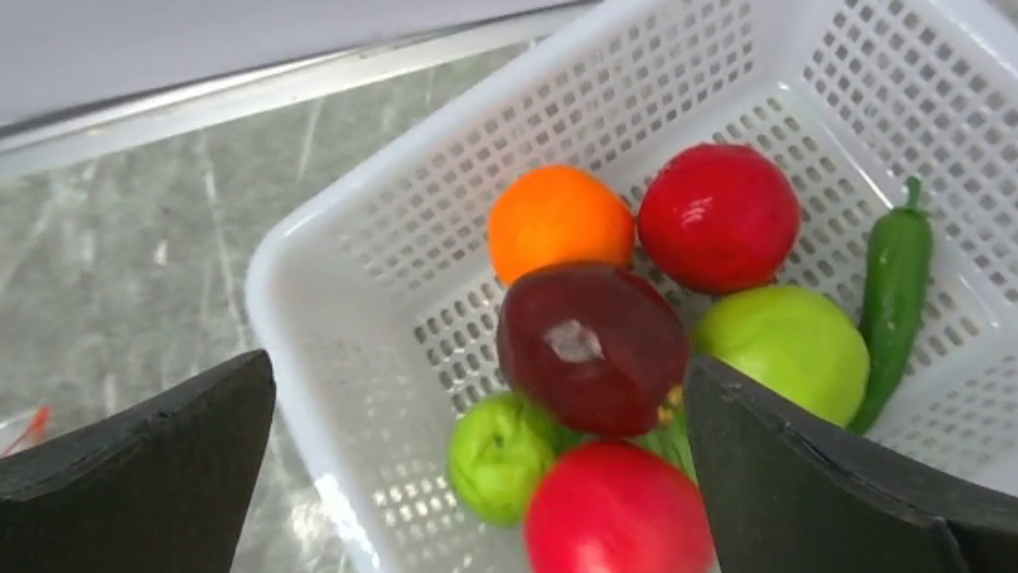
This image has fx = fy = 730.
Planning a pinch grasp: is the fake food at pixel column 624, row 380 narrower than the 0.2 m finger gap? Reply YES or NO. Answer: YES.
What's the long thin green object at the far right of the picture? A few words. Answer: A green pepper or cucumber, possibly fake
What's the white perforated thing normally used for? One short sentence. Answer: It's a basket used for holding or carrying items.
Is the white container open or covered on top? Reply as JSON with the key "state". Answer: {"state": "open"}
